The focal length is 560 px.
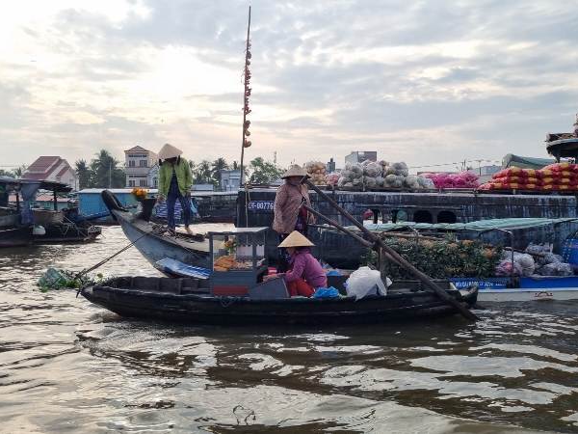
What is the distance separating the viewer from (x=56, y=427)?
545cm

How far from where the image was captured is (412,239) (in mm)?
11594

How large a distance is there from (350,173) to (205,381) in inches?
346

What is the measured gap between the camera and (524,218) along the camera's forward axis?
43.8ft

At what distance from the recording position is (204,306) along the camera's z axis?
914 cm

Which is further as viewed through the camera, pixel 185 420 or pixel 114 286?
pixel 114 286

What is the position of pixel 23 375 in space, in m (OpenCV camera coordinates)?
(-3.26, 1.95, 7.09)

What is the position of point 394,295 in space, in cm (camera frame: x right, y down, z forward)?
(171, 128, 899)

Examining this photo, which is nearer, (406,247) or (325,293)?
(325,293)

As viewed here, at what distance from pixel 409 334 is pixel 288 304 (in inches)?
77.8

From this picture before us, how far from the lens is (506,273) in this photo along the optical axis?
11.3 metres

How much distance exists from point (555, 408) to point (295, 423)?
2.69 meters

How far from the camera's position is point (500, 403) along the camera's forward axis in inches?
227

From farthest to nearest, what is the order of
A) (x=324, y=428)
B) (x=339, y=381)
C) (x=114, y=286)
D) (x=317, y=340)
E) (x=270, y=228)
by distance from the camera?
(x=270, y=228) → (x=114, y=286) → (x=317, y=340) → (x=339, y=381) → (x=324, y=428)

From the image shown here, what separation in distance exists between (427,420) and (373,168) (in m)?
9.63

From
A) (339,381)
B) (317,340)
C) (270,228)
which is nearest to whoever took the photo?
(339,381)

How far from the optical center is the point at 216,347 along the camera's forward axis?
8170 mm

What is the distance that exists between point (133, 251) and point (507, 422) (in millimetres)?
21162

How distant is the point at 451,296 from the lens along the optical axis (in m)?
9.18

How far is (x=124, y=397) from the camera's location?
6.20 metres

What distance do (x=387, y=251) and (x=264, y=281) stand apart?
84.8 inches

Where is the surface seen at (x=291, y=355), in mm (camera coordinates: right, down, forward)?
(36, 1904, 7706)

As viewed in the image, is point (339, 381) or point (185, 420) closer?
point (185, 420)
